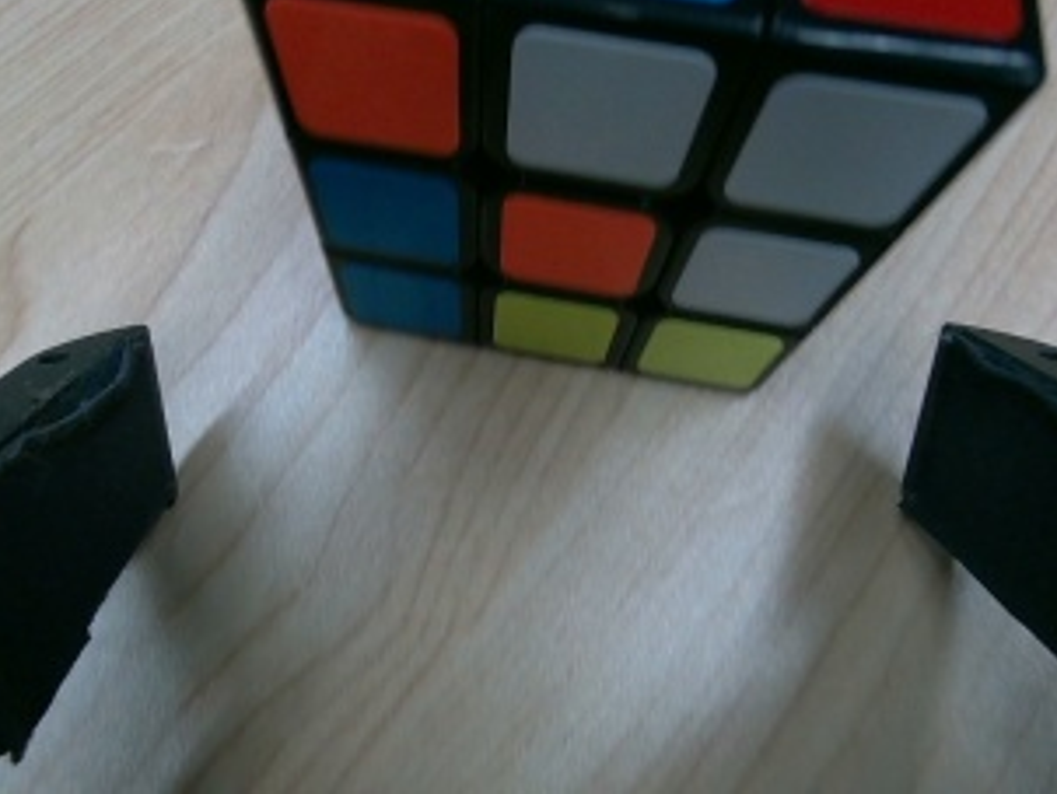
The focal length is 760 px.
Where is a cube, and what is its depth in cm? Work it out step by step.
Location: (635, 148)
Endpoints: (302, 173), (957, 173)
Size in the image = 957 − 302 = 655 px
Actual size ≈ 5.5 cm
Depth = focal length × actual size ÷ size in the image = 760 × 5.5 ÷ 655 = 6.4 cm
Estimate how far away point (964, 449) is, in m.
0.077
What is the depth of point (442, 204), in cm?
7.4
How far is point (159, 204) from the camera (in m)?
0.112
